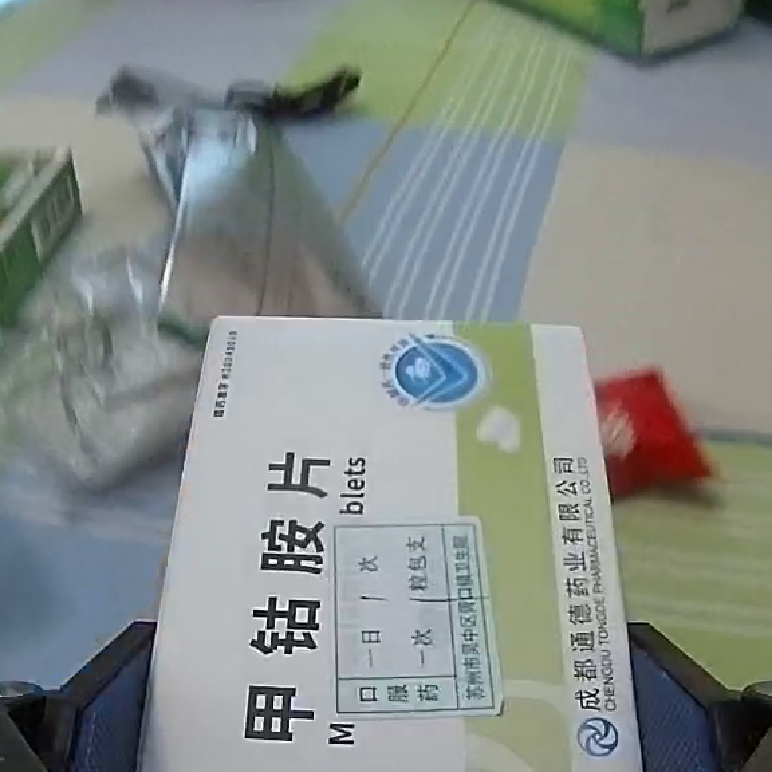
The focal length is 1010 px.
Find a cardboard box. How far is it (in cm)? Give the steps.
Pixel: (389, 589)
Edge pixels: (160, 628), (625, 631)
Apparent size = √((625 - 160)² + (631 - 628)²) = 465 px
Real size ≈ 6.2 cm
Depth = focal length × real size / apparent size = 1010 × 6.2 / 465 = 13.5 cm
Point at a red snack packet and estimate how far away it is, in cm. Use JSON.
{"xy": [649, 444], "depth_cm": 28.0}
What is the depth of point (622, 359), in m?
0.334
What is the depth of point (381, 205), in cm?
40.4
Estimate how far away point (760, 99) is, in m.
0.481
